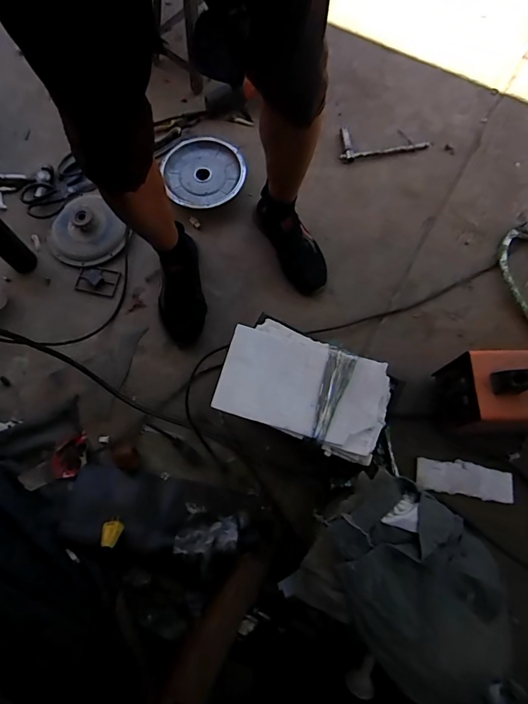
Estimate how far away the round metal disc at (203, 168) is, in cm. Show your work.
Opposite edges: (160, 172), (246, 172)
Physical size ~ 22.4 cm
Apparent size = 246 - 160 = 86 px
Focal length ~ 410 px
Depth = focal length * physical size / apparent size = 410 * 22.4 / 86 = 106.8 cm
